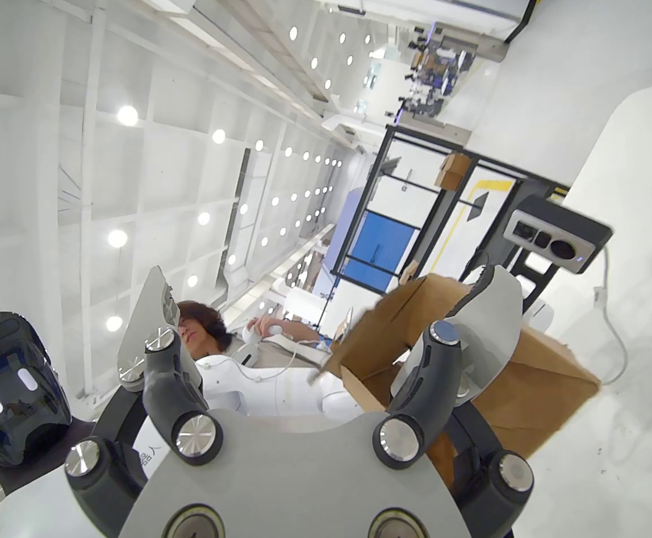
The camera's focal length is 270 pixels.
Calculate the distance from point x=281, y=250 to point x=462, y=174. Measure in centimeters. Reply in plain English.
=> Point x=281, y=250 and point x=462, y=174 are 541.0 cm apart.
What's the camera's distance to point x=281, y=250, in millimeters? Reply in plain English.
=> Point x=281, y=250 sits 6360 mm from the camera.
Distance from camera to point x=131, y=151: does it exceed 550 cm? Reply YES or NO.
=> NO
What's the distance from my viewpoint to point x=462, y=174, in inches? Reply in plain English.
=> The z-distance from the camera to point x=462, y=174 is 49.0 in.
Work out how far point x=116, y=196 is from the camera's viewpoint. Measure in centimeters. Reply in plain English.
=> The depth of point x=116, y=196 is 302.9 cm.
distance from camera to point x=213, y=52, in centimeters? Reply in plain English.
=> Point x=213, y=52 appears at a camera distance of 334.6 cm.
